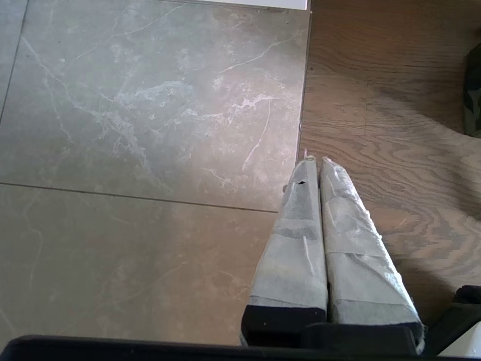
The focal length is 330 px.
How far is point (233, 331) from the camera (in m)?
0.606
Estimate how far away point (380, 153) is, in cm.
64.7
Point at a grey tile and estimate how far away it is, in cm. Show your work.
Location: (153, 107)
Endpoints: (11, 81), (300, 112)
Size in the image = √((300 - 11)² + (112 - 81)²) = 291 px
True size ≈ 60.4 cm
Distance = focal length × true size / size in the image = 330 × 60.4 / 291 = 68.5 cm
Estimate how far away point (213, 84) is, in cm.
66.6
